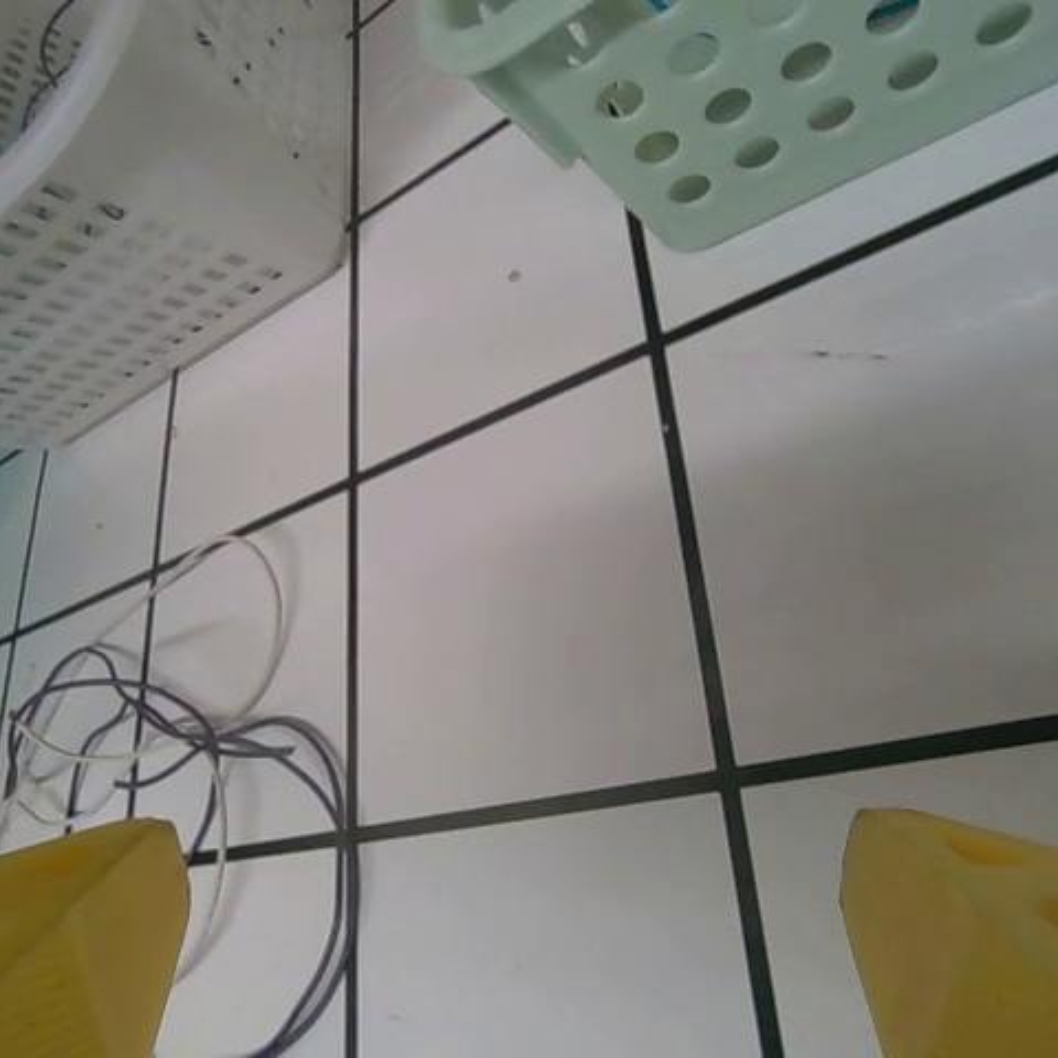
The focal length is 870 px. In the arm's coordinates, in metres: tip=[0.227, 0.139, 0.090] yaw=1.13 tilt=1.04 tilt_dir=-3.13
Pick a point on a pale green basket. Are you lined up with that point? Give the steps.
Pale green basket: pixel (717, 111)
Going straight down, the gripper lands at: (794, 882)
Offset right in the image ≈ 0.023 m, after correcting for the viewing angle (in raw pixels, the point is left of the landing spot)
Offset up in the image ≈ 0.134 m
Image right, in the arm's axes = (cos(yaw), sin(yaw)) = (cos(1.13), sin(1.13)) = (0.427, 0.904)
Image up, in the arm's axes = (-sin(yaw), cos(yaw)) = (-0.904, 0.427)
Move = offset right × image right + offset up × image up = 0.023 × (0.427, 0.904) + 0.134 × (-0.904, 0.427) = (-0.111, 0.078) m
Target = tip + move = (0.227, 0.139) + (-0.111, 0.078) = (0.116, 0.217) m
Length of the move = √((-0.111)² + 0.078²) = 0.136 m
Lined up (within 0.02 m)? 0.136 ≥ 0.02, so no
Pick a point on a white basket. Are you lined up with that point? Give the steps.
White basket: pixel (1, 276)
Going straight down, the gripper lands at: (794, 882)
Offset right in the image ≈ -0.170 m
Offset up in the image ≈ 0.166 m
Image right, in the arm's axes = (cos(yaw), sin(yaw)) = (cos(1.13), sin(1.13)) = (0.427, 0.904)
Image up, in the arm's axes = (-sin(yaw), cos(yaw)) = (-0.904, 0.427)
Move = offset right × image right + offset up × image up = -0.170 × (0.427, 0.904) + 0.166 × (-0.904, 0.427) = (-0.223, -0.083) m
Target = tip + move = (0.227, 0.139) + (-0.223, -0.083) = (0.004, 0.056) m
Length of the move = √((-0.223)² + (-0.083)²) = 0.238 m
Lined up (within 0.02 m)? 0.238 ≥ 0.02, so no
